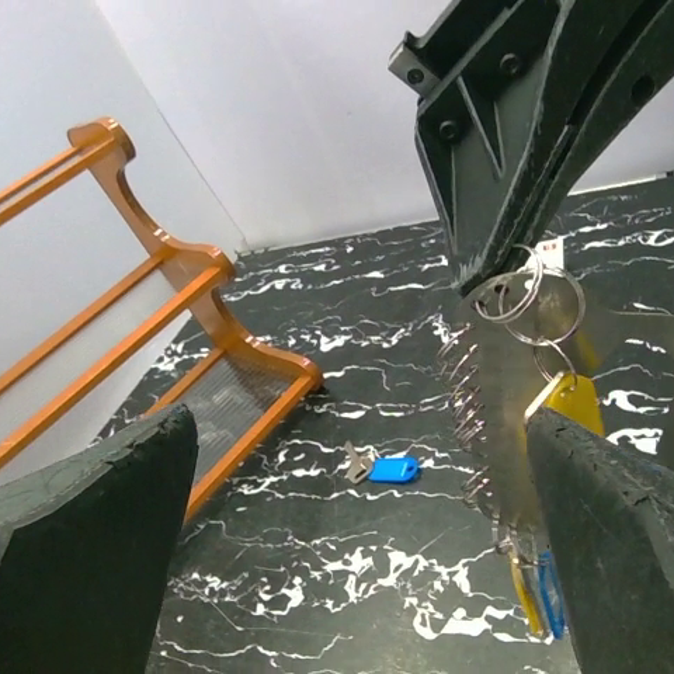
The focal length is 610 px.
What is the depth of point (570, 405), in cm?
17.4
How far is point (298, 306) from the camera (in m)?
0.789
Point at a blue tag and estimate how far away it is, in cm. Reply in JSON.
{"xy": [395, 471], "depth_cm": 50.0}
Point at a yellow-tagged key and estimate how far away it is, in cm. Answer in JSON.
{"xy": [567, 393], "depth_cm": 17.4}
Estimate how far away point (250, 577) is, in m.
0.481
